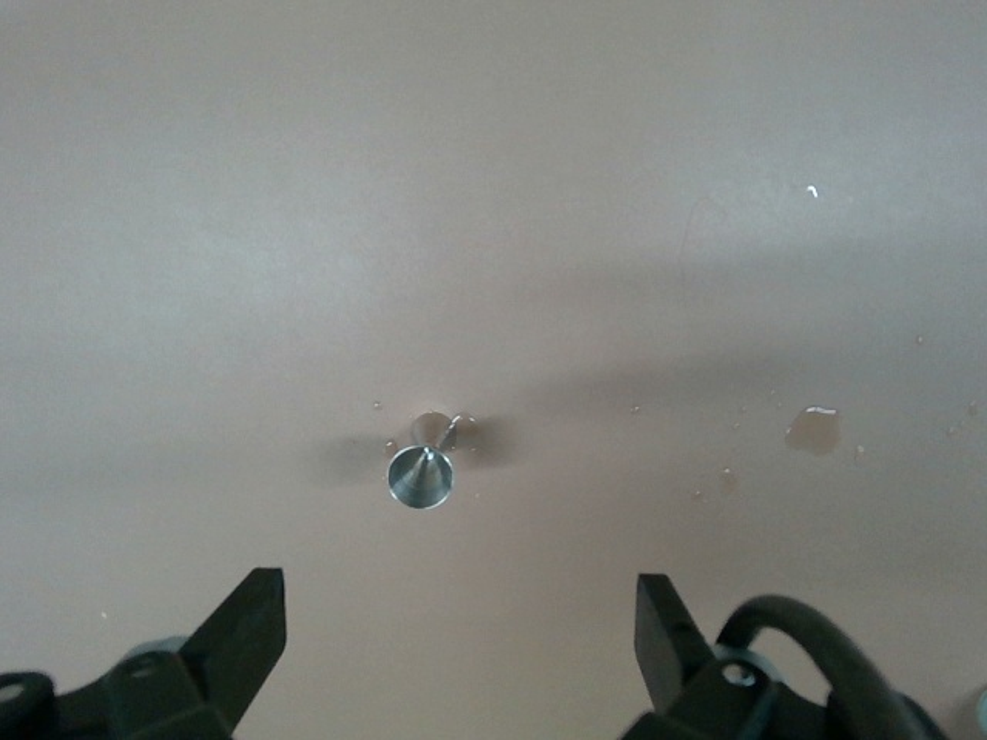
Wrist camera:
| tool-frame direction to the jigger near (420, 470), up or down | down |
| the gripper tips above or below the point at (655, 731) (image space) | above |
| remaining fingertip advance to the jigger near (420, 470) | 27.7 centimeters |
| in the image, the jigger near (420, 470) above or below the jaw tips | above |
